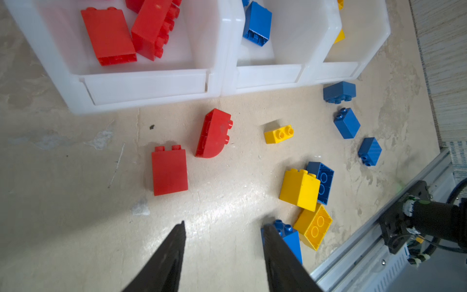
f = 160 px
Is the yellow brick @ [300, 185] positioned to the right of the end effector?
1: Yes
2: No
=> 1
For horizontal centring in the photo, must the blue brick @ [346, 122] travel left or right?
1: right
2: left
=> 2
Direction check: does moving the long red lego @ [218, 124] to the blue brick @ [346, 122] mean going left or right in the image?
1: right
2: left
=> 1
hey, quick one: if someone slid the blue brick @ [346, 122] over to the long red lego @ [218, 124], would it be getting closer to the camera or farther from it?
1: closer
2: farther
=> 1
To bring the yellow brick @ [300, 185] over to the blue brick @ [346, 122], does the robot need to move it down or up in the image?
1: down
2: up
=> 2
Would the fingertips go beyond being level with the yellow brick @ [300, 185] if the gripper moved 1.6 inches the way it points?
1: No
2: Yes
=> 1
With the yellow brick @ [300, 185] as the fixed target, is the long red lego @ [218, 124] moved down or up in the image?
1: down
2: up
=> 1
